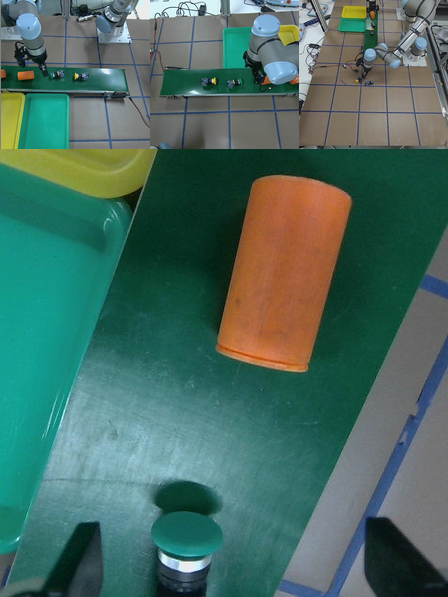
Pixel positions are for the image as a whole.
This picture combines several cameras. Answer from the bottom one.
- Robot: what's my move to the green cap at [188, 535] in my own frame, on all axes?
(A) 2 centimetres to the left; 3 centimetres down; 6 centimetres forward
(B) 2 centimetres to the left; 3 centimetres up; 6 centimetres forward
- (A) 2 centimetres to the left; 3 centimetres down; 6 centimetres forward
